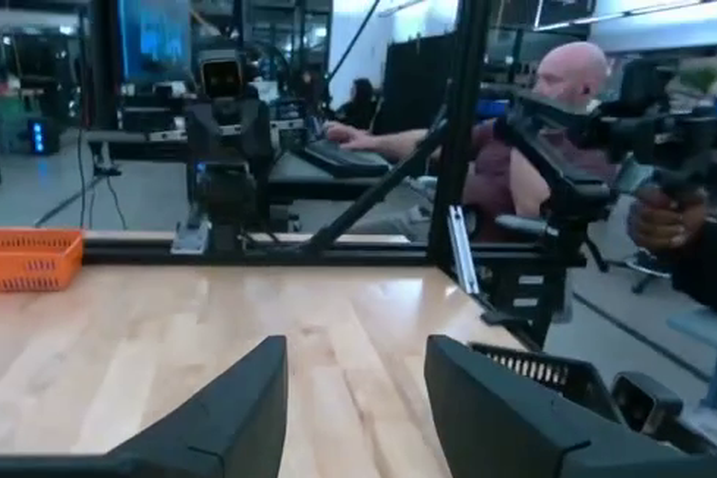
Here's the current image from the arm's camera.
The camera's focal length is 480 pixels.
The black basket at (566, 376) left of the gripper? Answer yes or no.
No.

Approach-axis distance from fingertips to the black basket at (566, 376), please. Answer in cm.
27.8 centimetres.

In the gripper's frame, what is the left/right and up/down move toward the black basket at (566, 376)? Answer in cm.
Right: 22.6 centimetres, then down: 18.5 centimetres.

